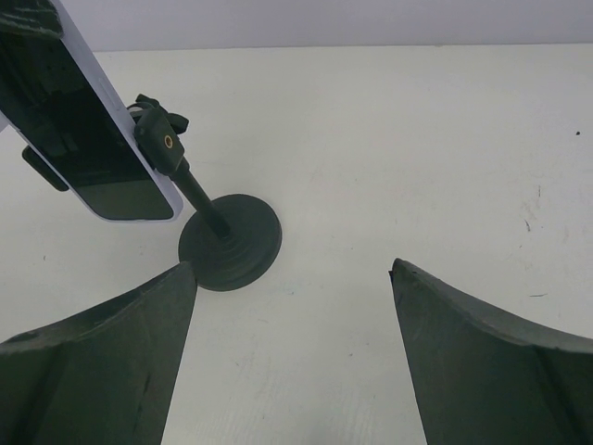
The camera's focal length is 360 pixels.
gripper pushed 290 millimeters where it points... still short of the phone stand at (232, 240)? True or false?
false
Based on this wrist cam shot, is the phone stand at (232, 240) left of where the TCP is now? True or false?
true
